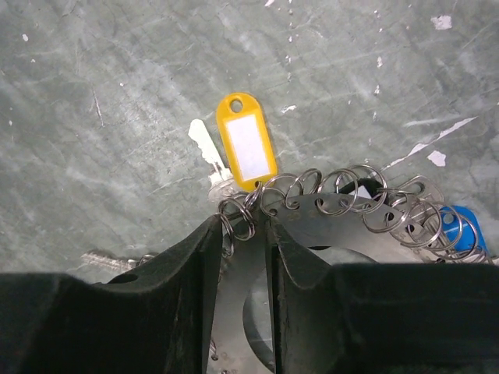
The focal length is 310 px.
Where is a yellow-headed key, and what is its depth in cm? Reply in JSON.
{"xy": [239, 116], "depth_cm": 14.6}
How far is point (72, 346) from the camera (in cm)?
3.4
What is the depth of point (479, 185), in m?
0.145
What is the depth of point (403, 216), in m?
0.143
